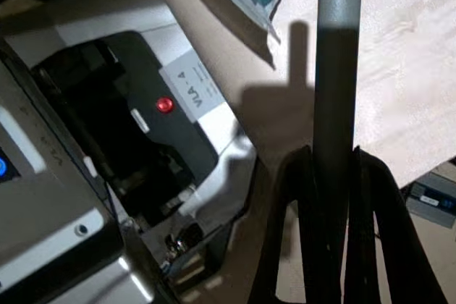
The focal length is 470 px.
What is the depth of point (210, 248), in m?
0.840
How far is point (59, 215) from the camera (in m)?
0.360
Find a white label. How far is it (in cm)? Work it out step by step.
Position in the image: (185, 74)
Endpoints: (175, 60), (208, 111)
Size in the image = √((208 − 175)² + (111 − 60)²) = 61 px
Physical size ≈ 9.7 cm
Depth = focal length × physical size ÷ size in the image = 470 × 9.7 ÷ 61 = 74.7 cm
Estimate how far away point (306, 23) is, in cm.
27.1
